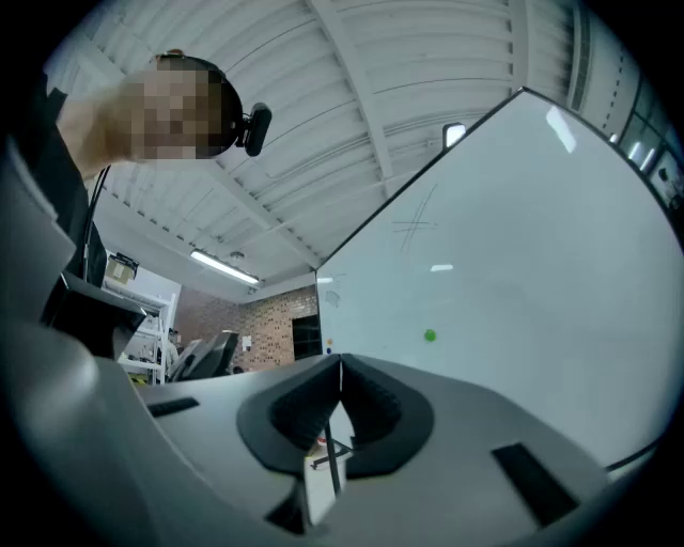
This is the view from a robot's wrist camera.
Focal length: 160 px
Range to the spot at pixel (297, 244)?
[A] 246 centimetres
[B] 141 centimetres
[A]
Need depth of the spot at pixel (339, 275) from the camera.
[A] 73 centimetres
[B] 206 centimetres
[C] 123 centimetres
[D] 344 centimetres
[A]
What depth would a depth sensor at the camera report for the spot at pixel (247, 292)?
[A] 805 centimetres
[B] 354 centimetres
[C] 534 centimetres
[B]
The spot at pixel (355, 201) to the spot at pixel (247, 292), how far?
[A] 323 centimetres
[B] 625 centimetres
[A]
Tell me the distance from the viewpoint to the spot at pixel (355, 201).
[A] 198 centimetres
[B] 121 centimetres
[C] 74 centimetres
[A]
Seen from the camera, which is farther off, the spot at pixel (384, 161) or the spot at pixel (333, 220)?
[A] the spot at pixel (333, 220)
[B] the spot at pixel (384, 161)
[A]
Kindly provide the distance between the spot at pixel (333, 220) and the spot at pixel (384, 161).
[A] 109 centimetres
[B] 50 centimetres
[A]
